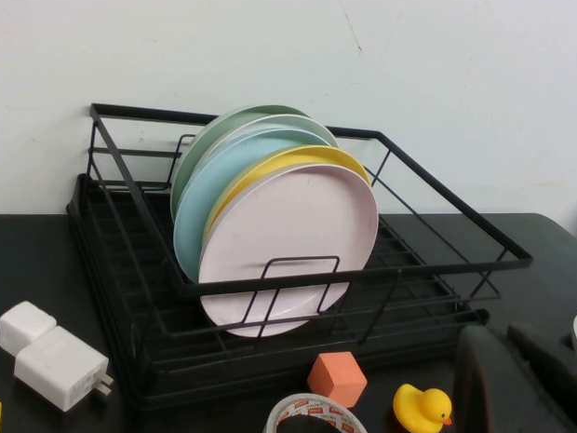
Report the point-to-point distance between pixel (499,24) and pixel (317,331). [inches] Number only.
21.7

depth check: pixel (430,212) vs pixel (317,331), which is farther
pixel (430,212)

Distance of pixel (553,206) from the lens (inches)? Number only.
48.4

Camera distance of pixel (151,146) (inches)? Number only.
27.9

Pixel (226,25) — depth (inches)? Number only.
25.9

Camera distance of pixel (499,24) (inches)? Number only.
33.7

